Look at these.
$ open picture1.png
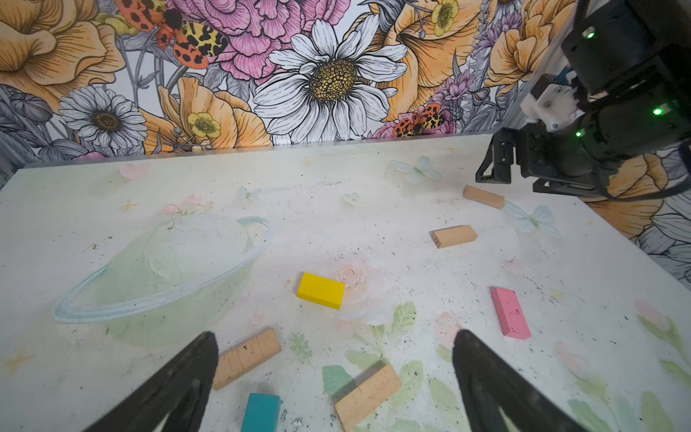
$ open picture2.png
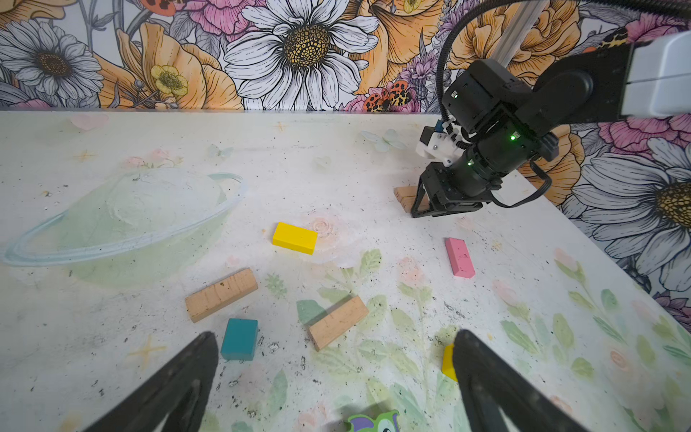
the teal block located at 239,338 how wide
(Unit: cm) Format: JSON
{"estimate_cm": 3.2}

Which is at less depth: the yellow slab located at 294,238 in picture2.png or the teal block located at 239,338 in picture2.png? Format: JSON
{"estimate": "teal block"}

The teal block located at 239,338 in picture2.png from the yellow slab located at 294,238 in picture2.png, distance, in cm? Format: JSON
{"estimate_cm": 13.9}

